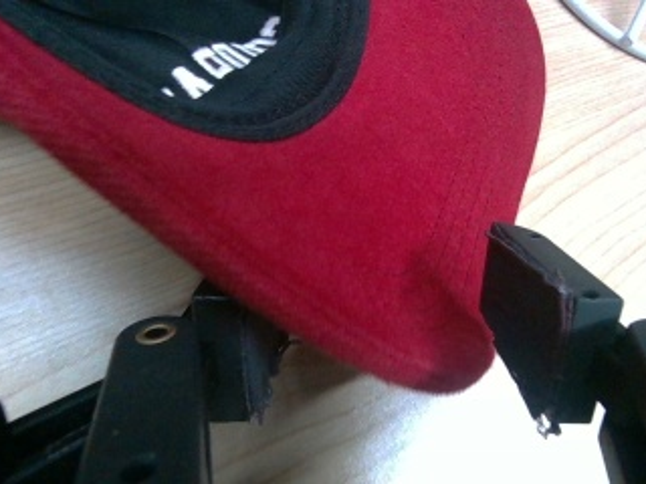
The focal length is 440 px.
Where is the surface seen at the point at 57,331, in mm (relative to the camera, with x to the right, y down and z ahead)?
(-68, 23, 115)

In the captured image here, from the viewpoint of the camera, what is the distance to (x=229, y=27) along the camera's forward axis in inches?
5.64

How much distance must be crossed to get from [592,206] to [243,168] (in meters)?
0.137

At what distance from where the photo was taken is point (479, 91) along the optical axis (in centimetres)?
16.7

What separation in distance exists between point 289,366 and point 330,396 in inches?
0.55

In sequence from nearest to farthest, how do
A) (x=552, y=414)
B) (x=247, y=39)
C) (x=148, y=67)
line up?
(x=552, y=414), (x=148, y=67), (x=247, y=39)

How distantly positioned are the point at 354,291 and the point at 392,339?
1.3 cm

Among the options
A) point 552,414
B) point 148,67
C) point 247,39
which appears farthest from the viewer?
point 247,39

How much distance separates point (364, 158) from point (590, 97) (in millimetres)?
129

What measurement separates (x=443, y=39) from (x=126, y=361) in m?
0.166

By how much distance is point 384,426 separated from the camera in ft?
0.393

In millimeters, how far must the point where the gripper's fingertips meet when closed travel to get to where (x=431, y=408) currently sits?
45

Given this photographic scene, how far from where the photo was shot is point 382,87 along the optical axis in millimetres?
148

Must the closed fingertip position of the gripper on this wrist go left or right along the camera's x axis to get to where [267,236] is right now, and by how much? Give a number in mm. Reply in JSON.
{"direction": "left", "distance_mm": 27}

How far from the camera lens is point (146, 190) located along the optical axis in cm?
8.3

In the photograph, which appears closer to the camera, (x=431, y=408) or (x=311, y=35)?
(x=431, y=408)

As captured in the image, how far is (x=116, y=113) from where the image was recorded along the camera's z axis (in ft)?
0.300

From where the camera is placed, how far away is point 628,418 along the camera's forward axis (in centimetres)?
6.3

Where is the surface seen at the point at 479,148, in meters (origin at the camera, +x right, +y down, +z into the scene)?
(0.056, -0.033, 0.153)

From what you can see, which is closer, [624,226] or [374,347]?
[374,347]

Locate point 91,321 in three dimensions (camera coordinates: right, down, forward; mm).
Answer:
(-60, 21, 117)

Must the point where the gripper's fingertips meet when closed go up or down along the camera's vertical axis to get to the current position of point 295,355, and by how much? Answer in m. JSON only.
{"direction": "down", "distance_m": 0.024}

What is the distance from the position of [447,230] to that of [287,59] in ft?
0.247

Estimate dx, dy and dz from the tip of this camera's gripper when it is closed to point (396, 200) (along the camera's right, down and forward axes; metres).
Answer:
(0.005, -0.019, 0.007)

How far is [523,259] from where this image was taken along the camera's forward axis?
8.1 cm

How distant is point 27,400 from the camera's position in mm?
108
